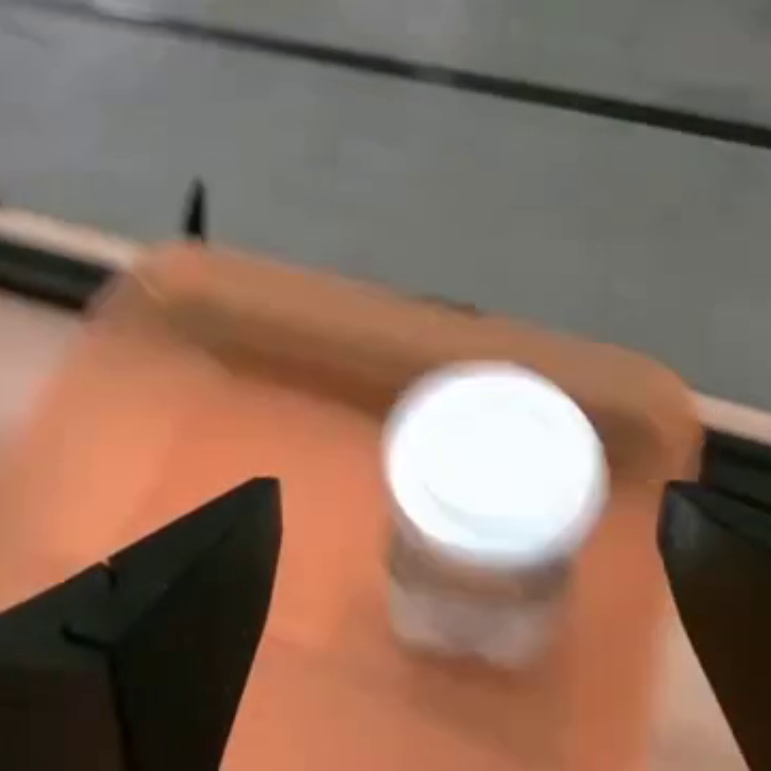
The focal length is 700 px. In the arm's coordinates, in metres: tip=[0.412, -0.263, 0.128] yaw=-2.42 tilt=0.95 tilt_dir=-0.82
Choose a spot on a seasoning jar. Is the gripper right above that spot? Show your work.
Seasoning jar: pixel (495, 463)
Where the gripper would land: (467, 587)
Error right in the image ≈ 0.006 m
Error up in the image ≈ 0.022 m
Image right, in the arm's axes = (cos(yaw), sin(yaw)) = (cos(-2.42), sin(-2.42)) = (-0.751, -0.661)
Image up, in the arm's axes = (-sin(yaw), cos(yaw)) = (0.661, -0.751)
Move = error right · image right + error up · image up = 0.006 · (-0.751, -0.661) + 0.022 · (0.661, -0.751) = (0.010, -0.020) m
Goal = tip + move = (0.412, -0.263) + (0.010, -0.020) = (0.422, -0.283) m
Distance to move = √(0.010² + (-0.020)²) = 0.022 m
Lined up (within 0.02 m)? 0.022 ≥ 0.02, so no
